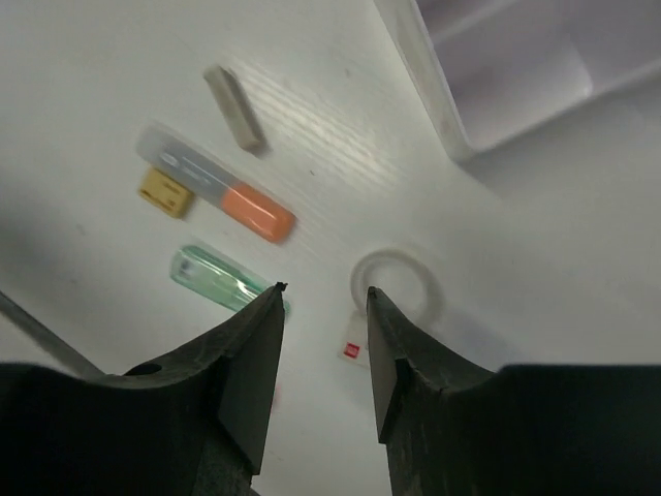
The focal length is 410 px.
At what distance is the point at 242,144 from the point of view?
9.95 inches

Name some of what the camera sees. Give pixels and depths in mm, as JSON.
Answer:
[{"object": "tape roll", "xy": [398, 284], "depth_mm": 264}, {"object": "green marker", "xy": [222, 279], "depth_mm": 271}]

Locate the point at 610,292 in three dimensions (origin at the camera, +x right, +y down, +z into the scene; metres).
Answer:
(0.165, 0.029, 0.244)

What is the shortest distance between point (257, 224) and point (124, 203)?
0.354 ft

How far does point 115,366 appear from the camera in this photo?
11.91 inches

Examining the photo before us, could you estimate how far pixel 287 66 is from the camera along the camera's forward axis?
262mm

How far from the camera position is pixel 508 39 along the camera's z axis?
0.24m

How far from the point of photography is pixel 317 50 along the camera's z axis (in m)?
0.26

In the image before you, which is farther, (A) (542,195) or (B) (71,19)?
(B) (71,19)

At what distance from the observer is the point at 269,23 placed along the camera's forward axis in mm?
261

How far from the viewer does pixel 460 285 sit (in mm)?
258

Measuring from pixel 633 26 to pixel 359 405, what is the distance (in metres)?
0.28

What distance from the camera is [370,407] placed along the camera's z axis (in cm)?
27.4

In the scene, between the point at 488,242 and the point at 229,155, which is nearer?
the point at 488,242

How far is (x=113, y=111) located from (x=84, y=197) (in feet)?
0.22

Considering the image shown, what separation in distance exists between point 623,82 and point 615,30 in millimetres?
29

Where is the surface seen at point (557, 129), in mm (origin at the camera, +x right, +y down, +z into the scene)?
(130, -69, 241)
